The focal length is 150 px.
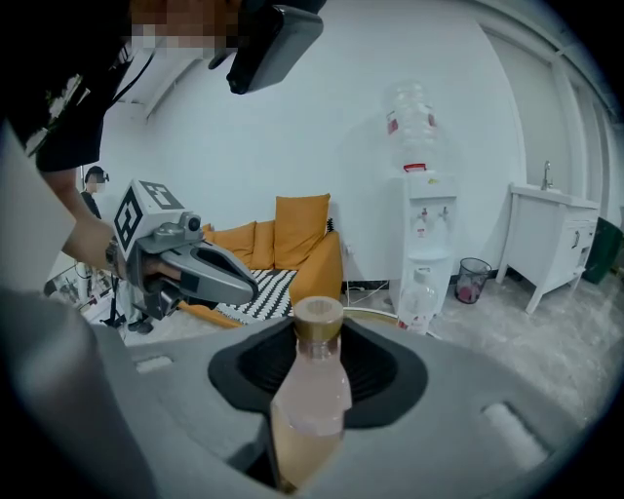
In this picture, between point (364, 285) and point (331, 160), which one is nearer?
point (331, 160)

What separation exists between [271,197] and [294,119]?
641 mm

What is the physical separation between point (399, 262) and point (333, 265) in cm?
39.2

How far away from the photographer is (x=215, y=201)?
1345mm

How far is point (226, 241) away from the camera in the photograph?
1.206 m

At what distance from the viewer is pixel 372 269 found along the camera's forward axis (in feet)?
3.776

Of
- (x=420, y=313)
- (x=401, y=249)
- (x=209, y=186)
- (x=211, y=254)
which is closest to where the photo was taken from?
(x=211, y=254)

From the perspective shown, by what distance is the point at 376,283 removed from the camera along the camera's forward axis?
1.181 metres

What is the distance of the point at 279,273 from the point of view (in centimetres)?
95.5

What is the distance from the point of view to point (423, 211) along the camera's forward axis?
24.15 inches

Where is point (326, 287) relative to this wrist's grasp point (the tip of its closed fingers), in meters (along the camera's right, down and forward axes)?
(0.063, 0.127, 0.540)

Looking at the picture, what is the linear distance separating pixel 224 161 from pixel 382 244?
158.9 centimetres

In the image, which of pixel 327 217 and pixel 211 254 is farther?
pixel 327 217

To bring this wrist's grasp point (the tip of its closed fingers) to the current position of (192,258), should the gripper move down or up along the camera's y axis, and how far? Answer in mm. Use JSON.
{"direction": "up", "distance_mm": 40}

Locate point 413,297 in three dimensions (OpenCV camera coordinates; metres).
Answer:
(0.171, 0.087, 0.216)

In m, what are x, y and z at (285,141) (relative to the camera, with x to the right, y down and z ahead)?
(-0.218, -0.805, 0.973)

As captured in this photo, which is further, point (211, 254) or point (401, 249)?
point (401, 249)

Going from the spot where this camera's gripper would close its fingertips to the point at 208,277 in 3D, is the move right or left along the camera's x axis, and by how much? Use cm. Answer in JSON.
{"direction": "left", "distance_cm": 9.9}

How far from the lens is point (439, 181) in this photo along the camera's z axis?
1.754 ft

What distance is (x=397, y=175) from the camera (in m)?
0.678

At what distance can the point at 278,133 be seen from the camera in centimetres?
95.9

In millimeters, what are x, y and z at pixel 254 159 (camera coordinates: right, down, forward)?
(-494, -739, 1084)

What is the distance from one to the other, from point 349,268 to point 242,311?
0.864m

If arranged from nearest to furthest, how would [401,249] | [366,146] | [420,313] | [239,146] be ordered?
[420,313] < [401,249] < [366,146] < [239,146]

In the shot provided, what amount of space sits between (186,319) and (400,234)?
1.993m

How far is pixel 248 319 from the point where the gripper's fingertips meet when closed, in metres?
0.664

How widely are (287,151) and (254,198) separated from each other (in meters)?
0.484
